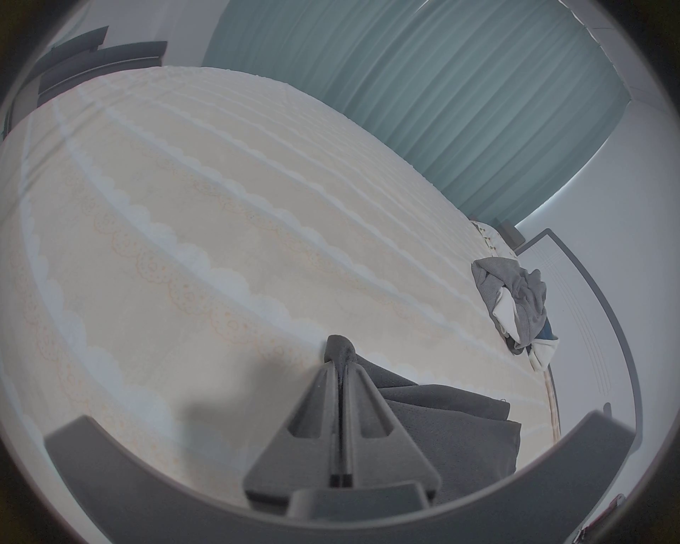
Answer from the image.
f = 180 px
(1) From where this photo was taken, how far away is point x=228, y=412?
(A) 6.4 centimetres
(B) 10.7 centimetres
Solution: (A)
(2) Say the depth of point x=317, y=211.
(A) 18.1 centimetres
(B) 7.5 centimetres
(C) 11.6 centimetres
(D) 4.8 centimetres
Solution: (A)
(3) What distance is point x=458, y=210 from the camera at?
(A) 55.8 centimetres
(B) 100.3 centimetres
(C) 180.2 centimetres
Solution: (B)
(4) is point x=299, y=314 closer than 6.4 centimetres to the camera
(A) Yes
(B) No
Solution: (B)
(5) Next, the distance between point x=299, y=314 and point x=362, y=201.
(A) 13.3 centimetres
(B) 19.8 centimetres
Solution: (B)
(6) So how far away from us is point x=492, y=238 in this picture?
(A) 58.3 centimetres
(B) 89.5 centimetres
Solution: (B)
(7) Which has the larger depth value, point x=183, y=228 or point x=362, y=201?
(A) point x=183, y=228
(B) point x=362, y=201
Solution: (B)
